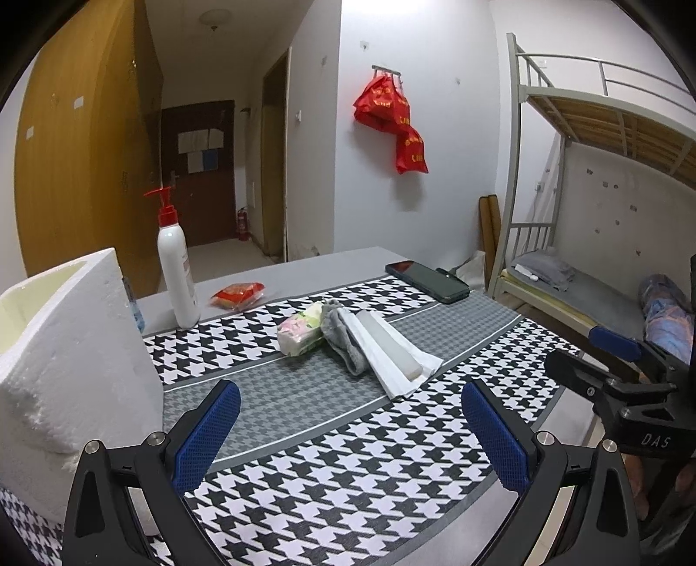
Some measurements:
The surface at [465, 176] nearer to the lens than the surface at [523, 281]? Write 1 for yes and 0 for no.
0
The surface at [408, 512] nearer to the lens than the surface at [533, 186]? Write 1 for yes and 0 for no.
1
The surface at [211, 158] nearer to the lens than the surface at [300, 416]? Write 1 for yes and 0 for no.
0
